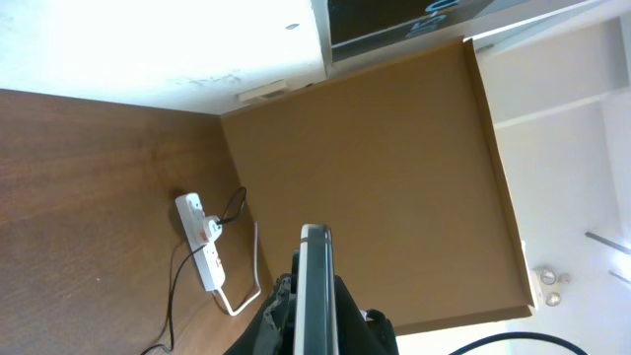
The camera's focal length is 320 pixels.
Input: Check whether the width of the brown board at column 367, row 157 is under 0.35 meters. Write 1 for yes and 0 for no.
Output: 0
Input: So how far is the white adapter at column 202, row 227 from the brown board at column 367, row 157?
Output: The distance of the white adapter at column 202, row 227 from the brown board at column 367, row 157 is about 0.533 meters.
Input: Work out whether the white adapter at column 202, row 227 or the brown board at column 367, row 157 is the more distant one.
Output: Of the pair the white adapter at column 202, row 227 and the brown board at column 367, row 157, the one farther out is the brown board.
